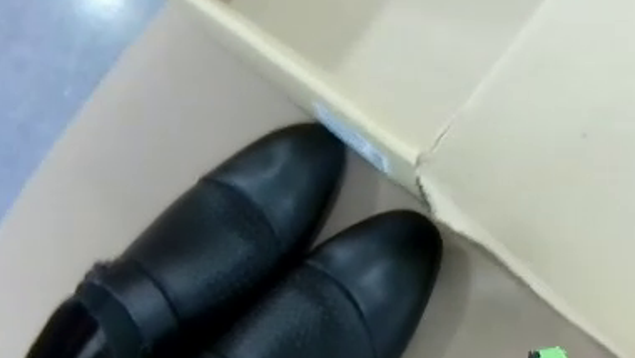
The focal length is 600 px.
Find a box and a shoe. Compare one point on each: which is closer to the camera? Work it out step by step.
Box: pixel (560, 9), depth ≈ 25.8 cm
Shoe: pixel (149, 306), depth ≈ 32.2 cm
Depths: 25.8 < 32.2
Closer: box
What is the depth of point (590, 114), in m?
0.279
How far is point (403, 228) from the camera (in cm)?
35.9
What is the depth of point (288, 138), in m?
0.374
